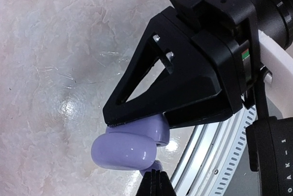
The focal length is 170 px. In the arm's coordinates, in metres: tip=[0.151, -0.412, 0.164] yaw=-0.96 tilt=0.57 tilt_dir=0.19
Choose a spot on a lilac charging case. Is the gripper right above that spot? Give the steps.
Lilac charging case: at (124, 152)
Spot straight below the gripper: (127, 134)
Gap right in the image ≈ -0.018 m
Gap up in the image ≈ 0.020 m (as if seen from straight overhead; perspective puts the point's pixel below the landing spot)
Image right, in the arm's axes = (cos(yaw), sin(yaw)) = (cos(-0.96), sin(-0.96)) = (0.574, -0.819)
Image up, in the arm's axes = (-sin(yaw), cos(yaw)) = (0.819, 0.574)
Move = gap right × image right + gap up × image up = -0.018 × (0.574, -0.819) + 0.020 × (0.819, 0.574) = (0.006, 0.026) m
Target = tip + move = (0.151, -0.412) + (0.006, 0.026) = (0.157, -0.386) m
Length of the move = √(0.006² + 0.026²) = 0.027 m
Lined up (within 0.02 m)? 0.027 ≥ 0.02, so no
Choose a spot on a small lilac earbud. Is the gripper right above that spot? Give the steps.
Small lilac earbud: at (153, 167)
Spot straight below the gripper: (127, 134)
Gap right in the image ≈ -0.001 m
Gap up in the image ≈ 0.007 m (as if seen from straight overhead; perspective puts the point's pixel below the landing spot)
Image right, in the arm's axes = (cos(yaw), sin(yaw)) = (cos(-0.96), sin(-0.96)) = (0.574, -0.819)
Image up, in the arm's axes = (-sin(yaw), cos(yaw)) = (0.819, 0.574)
Move = gap right × image right + gap up × image up = -0.001 × (0.574, -0.819) + 0.007 × (0.819, 0.574) = (0.005, 0.005) m
Target = tip + move = (0.151, -0.412) + (0.005, 0.005) = (0.156, -0.407) m
Length of the move = √(0.005² + 0.005²) = 0.007 m
Lined up (within 0.02 m)? 0.007 < 0.02, so yes
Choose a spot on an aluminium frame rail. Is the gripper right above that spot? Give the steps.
Aluminium frame rail: at (217, 158)
Spot straight below the gripper: (127, 134)
Gap right in the image ≈ 0.159 m
Gap up in the image ≈ -0.060 m
Image right, in the arm's axes = (cos(yaw), sin(yaw)) = (cos(-0.96), sin(-0.96)) = (0.574, -0.819)
Image up, in the arm's axes = (-sin(yaw), cos(yaw)) = (0.819, 0.574)
Move = gap right × image right + gap up × image up = 0.159 × (0.574, -0.819) + (-0.060) × (0.819, 0.574) = (0.042, -0.165) m
Target = tip + move = (0.151, -0.412) + (0.042, -0.165) = (0.193, -0.577) m
Length of the move = √(0.042² + (-0.165)²) = 0.170 m
Lined up (within 0.02 m)? 0.170 ≥ 0.02, so no
